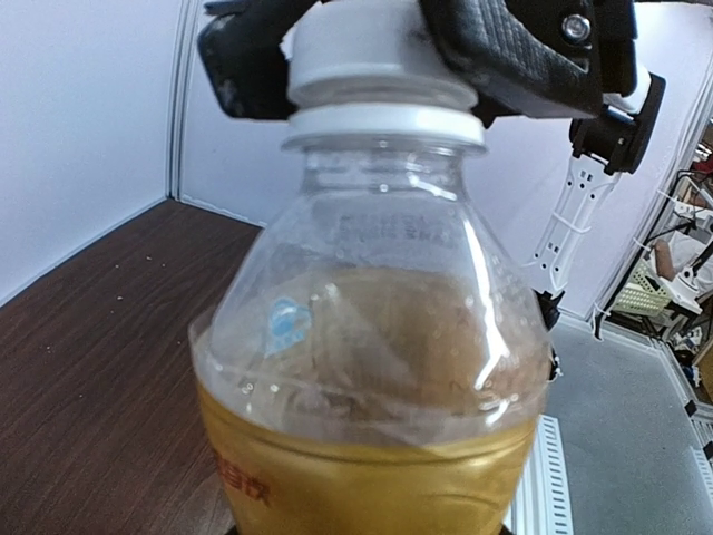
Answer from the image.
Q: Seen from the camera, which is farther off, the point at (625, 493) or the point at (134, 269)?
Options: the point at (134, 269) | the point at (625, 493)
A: the point at (134, 269)
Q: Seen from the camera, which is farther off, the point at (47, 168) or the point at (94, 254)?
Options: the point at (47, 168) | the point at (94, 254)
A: the point at (94, 254)
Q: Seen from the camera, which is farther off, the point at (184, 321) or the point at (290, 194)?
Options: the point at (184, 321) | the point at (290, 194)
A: the point at (290, 194)
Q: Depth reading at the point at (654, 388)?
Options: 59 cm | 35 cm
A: 59 cm
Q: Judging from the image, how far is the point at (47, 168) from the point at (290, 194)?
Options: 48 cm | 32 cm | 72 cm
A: 48 cm
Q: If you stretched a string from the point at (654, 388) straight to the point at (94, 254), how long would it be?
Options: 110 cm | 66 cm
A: 110 cm
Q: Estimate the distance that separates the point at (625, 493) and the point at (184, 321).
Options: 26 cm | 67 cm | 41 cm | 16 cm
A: 67 cm
